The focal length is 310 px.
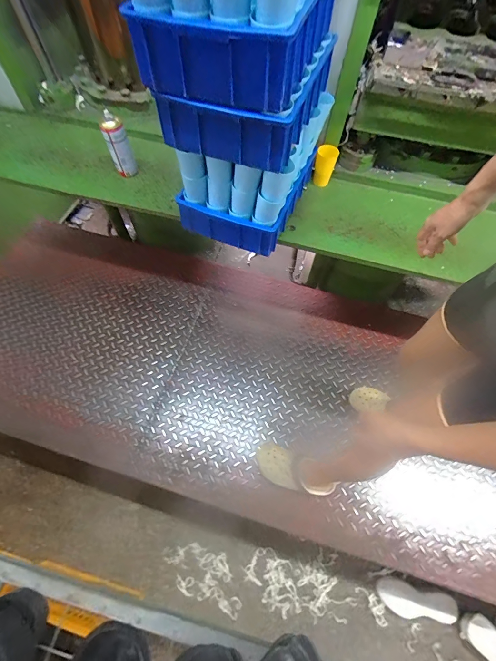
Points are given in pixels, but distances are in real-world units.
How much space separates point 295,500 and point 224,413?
34.5 centimetres

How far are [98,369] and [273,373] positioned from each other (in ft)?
2.056

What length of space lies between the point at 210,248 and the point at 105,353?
0.823 m

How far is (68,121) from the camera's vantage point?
1022 millimetres

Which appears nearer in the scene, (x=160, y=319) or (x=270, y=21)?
(x=270, y=21)

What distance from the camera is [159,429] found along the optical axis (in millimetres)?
1008

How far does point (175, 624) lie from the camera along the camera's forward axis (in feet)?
1.757

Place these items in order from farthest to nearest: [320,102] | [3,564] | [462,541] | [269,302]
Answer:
1. [269,302]
2. [462,541]
3. [320,102]
4. [3,564]

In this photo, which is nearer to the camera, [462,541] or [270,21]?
[270,21]

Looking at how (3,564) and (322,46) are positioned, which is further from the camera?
(322,46)

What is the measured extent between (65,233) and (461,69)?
55.22 inches

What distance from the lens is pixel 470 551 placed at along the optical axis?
2.860 ft

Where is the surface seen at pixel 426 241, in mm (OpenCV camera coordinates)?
(339, -170, 582)

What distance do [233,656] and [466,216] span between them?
2.608 ft

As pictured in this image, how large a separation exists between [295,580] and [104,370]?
107.4 centimetres

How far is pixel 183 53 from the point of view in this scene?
474 millimetres

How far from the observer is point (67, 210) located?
1.728 meters

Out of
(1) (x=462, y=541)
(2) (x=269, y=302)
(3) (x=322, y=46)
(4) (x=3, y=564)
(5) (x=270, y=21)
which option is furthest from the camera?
(2) (x=269, y=302)

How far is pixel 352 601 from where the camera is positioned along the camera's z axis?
114.8 cm

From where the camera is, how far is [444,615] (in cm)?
110.8

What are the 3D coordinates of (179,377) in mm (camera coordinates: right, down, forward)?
(-246, 167, 1093)

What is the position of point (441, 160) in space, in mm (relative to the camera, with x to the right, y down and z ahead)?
(571, -505, 905)

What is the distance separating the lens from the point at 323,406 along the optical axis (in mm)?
1047
